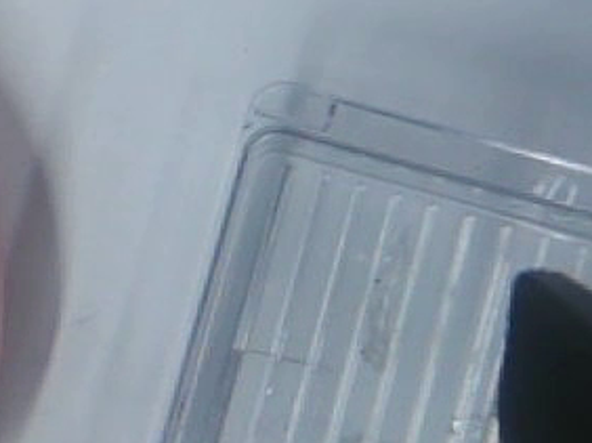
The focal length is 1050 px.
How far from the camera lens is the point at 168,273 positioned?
1.034ft

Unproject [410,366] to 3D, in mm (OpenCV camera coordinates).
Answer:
(33, 42, 324)

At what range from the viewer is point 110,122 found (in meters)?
0.31

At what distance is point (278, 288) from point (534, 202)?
7.9 centimetres

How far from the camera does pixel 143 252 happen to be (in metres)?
0.31

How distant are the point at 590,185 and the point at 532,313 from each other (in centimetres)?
21.3

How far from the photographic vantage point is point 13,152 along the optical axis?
0.31m

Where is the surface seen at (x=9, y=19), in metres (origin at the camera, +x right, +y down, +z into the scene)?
(-0.085, -0.060, 0.302)

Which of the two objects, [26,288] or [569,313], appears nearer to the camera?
[569,313]

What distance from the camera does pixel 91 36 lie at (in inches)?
11.99

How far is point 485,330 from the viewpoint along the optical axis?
0.32 metres

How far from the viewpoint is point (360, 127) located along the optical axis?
0.31m

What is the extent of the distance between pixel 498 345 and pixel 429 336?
2.0 centimetres

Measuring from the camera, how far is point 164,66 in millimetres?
307

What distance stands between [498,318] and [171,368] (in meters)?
0.10

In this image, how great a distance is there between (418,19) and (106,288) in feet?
0.40

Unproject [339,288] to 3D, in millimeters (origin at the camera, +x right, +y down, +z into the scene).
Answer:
(12, 19, 319)

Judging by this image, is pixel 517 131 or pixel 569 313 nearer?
pixel 569 313

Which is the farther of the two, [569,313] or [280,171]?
[280,171]

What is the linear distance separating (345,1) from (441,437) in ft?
0.43

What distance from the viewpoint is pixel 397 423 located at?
1.067ft
